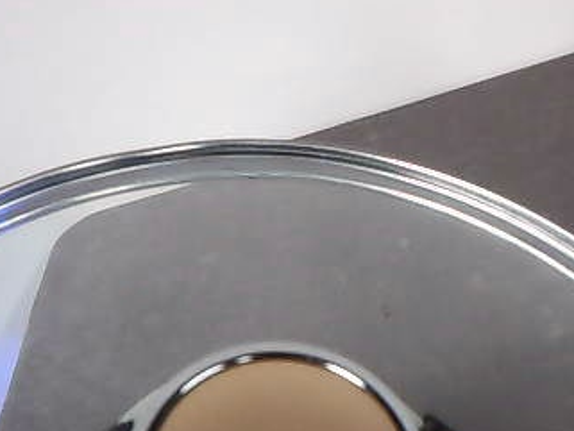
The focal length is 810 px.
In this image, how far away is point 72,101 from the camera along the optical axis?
819 millimetres

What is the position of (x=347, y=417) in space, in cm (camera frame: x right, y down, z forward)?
(0.9, 2.9, 11.3)

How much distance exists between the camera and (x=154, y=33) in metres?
0.788

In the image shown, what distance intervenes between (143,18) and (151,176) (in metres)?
0.594

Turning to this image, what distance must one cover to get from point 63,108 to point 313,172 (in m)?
0.652

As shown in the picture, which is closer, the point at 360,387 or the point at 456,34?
the point at 360,387

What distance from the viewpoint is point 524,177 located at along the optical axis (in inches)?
28.51

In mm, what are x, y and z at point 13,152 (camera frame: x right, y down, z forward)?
(-282, -64, 843)

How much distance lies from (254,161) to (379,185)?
3.4 cm

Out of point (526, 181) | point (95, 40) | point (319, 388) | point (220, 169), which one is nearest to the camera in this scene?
point (319, 388)

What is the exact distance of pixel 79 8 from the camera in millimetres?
767

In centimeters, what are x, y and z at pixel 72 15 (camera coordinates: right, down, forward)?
(-19.9, -18.5, 77.1)

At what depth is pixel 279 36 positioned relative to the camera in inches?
31.57

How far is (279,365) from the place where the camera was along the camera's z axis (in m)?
0.118

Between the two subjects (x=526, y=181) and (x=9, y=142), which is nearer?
(x=526, y=181)

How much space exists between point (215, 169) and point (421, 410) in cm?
12.6

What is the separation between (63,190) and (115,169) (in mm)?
15

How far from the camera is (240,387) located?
4.56 inches

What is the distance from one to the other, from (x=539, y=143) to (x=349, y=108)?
19.7cm

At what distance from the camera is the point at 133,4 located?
2.527 ft

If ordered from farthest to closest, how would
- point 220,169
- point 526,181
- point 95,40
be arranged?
point 95,40 → point 526,181 → point 220,169

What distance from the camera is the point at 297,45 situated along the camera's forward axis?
808 millimetres

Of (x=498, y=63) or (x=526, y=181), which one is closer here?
(x=526, y=181)
